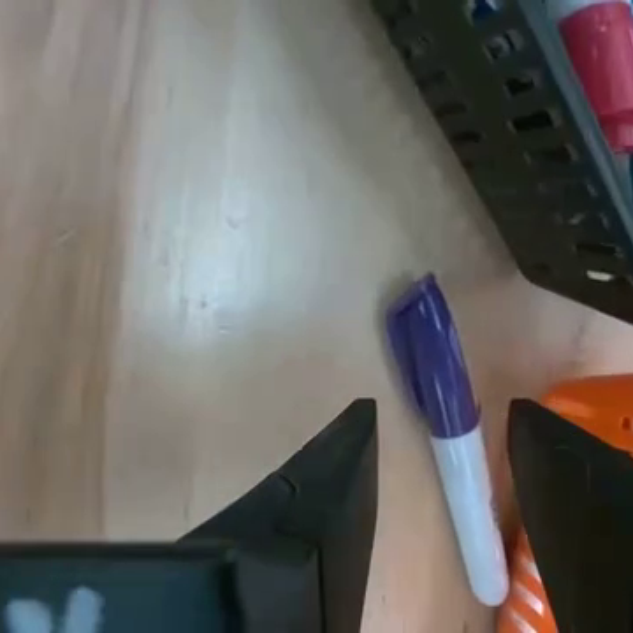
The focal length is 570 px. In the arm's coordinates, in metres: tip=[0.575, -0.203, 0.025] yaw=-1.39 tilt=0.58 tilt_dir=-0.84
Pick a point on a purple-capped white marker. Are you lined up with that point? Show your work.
Purple-capped white marker: at (451, 436)
Where the gripper would land: (375, 390)
Error right in the picture ≈ 0.015 m
Error up in the picture ≈ -0.010 m
Picture right, in the arm's axes = (cos(yaw), sin(yaw)) = (cos(-1.39), sin(-1.39)) = (0.180, -0.984)
Picture up, in the arm's axes = (-sin(yaw), cos(yaw)) = (0.984, 0.180)
Move = error right * picture right + error up * picture up = 0.015 * (0.180, -0.984) + (-0.010) * (0.984, 0.180) = (-0.007, -0.017) m
New position = tip + move = (0.575, -0.203) + (-0.007, -0.017) = (0.568, -0.220) m
Length of the move = sqrt((-0.007)^2 + (-0.017)^2) = 0.018 m
Lined up (within 0.02 m)? 0.018 < 0.02, so yes
